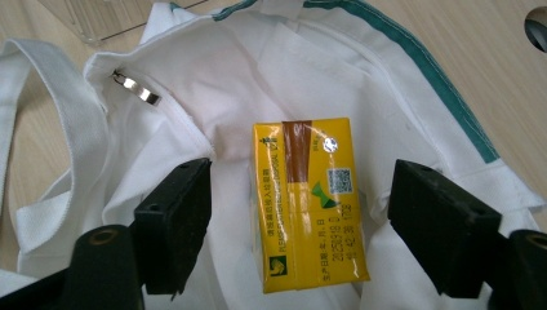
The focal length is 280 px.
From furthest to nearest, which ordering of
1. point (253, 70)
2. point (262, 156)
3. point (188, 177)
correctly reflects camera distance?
point (253, 70) > point (262, 156) > point (188, 177)

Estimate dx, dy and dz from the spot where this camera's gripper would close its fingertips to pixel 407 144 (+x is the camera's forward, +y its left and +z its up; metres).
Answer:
(0.048, -0.068, 0.015)

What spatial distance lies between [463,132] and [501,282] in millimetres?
119

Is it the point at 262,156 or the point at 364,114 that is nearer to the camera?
the point at 262,156

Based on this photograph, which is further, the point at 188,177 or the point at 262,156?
the point at 262,156

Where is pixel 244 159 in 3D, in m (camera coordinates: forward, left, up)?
(0.211, 0.021, -0.003)

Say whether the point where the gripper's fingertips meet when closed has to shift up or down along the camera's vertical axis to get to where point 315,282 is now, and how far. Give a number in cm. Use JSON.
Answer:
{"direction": "down", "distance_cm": 3.7}

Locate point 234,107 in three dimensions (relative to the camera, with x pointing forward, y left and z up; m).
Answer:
(0.193, 0.026, 0.033)

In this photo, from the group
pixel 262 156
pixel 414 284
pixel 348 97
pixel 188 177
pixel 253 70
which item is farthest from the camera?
pixel 253 70

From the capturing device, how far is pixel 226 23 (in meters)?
0.194

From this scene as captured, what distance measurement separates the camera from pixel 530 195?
14.3 cm

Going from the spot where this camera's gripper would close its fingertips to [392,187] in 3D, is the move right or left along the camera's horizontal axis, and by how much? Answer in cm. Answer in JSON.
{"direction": "right", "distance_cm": 3.4}

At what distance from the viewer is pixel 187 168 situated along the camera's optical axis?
0.094 meters

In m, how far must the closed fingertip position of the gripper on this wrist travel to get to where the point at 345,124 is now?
0.029

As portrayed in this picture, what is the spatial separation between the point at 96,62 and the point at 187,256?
0.138 m

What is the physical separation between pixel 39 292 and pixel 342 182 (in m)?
0.092

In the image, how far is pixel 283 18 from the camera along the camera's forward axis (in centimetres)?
18.4

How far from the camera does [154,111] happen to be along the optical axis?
0.201 metres

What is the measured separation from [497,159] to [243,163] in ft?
0.520

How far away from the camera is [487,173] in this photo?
0.153 metres

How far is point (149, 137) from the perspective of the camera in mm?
197

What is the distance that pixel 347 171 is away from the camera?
10.9 centimetres

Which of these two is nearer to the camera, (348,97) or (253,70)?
(348,97)

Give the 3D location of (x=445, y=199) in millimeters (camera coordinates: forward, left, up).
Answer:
(73, -45, -11)

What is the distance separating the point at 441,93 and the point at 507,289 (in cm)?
13.1

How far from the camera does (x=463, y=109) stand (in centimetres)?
15.8

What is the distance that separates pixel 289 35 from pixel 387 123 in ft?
0.277
